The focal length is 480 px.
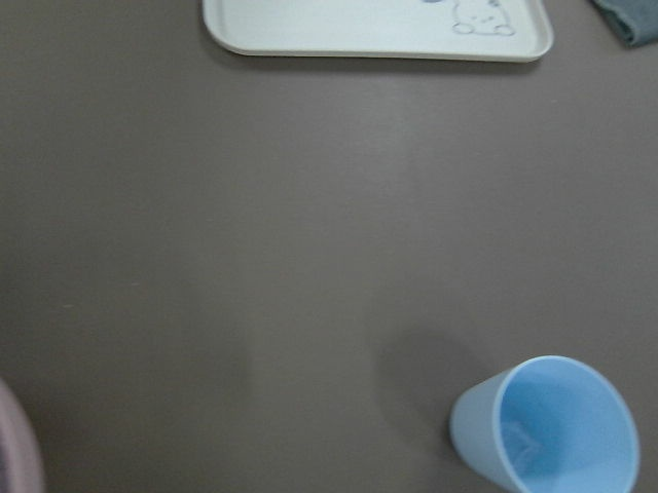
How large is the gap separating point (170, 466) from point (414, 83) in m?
0.344

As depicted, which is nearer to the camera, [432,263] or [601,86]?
[432,263]

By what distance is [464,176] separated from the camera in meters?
0.391

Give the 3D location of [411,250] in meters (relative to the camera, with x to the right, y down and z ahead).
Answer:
(0.061, 0.001, 0.354)

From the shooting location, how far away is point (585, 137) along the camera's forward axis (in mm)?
440

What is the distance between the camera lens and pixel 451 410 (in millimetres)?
316

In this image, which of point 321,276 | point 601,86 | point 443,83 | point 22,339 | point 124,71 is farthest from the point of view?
point 601,86

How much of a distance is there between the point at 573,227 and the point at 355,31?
9.85 inches

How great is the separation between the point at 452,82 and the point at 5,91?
34.8cm

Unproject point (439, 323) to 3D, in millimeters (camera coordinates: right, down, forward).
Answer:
(78, 52, 338)

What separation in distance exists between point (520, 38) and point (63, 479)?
20.01 inches

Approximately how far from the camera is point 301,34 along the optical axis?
40.1 centimetres

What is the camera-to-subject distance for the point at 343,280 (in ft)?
1.091

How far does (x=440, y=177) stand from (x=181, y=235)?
8.08 inches

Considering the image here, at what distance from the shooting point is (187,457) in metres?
0.271

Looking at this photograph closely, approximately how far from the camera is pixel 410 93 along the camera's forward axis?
16.08 inches

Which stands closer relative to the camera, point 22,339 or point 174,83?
point 22,339

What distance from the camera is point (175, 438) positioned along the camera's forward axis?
0.273 metres

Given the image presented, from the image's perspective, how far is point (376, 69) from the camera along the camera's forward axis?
410mm

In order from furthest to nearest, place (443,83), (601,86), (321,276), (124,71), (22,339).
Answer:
(601,86) > (443,83) > (124,71) > (321,276) > (22,339)

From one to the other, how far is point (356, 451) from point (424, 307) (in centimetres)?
10.7

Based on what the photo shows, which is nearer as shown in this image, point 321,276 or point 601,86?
point 321,276

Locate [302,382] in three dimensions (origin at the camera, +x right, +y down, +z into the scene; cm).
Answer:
(-1.7, 8.4, 30.1)
